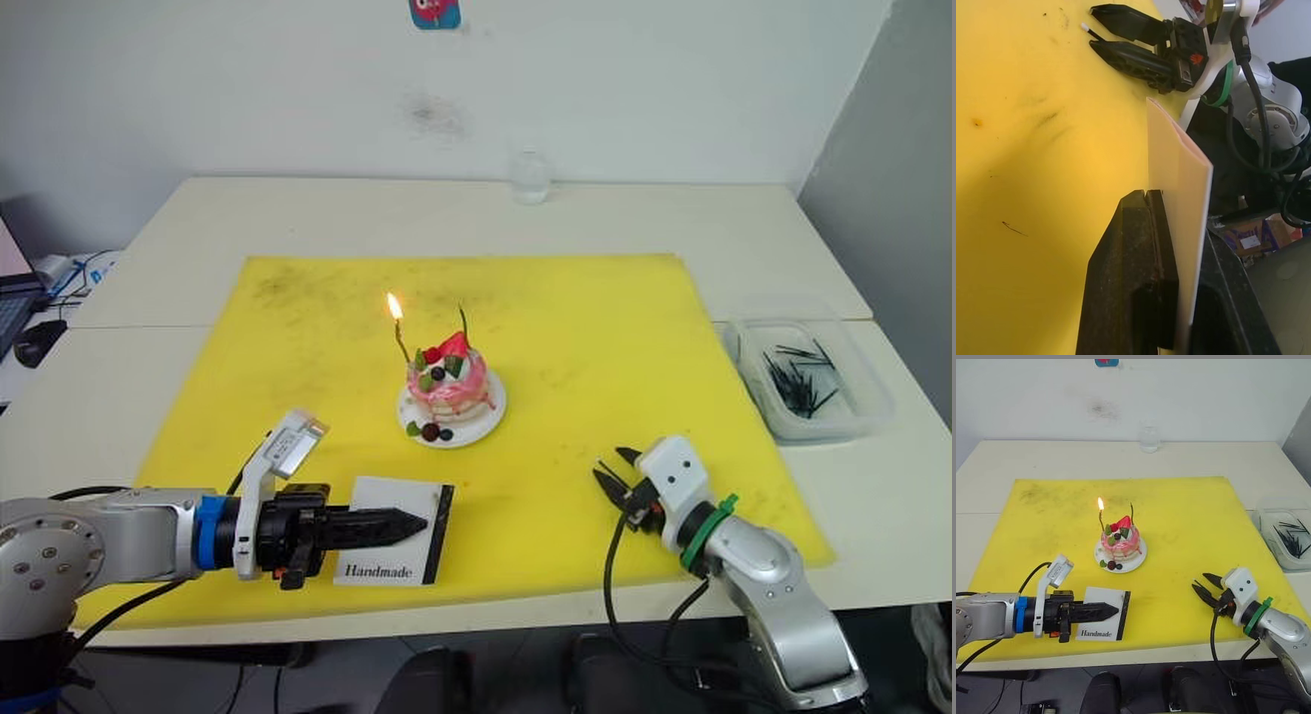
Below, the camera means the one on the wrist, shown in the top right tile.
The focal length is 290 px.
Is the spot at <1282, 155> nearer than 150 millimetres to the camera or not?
No
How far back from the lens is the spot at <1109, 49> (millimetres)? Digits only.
239
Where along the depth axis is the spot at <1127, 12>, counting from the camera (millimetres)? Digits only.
257
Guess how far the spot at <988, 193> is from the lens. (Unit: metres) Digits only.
0.126
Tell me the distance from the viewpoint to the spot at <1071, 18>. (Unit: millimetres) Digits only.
230
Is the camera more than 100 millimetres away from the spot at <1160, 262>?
No
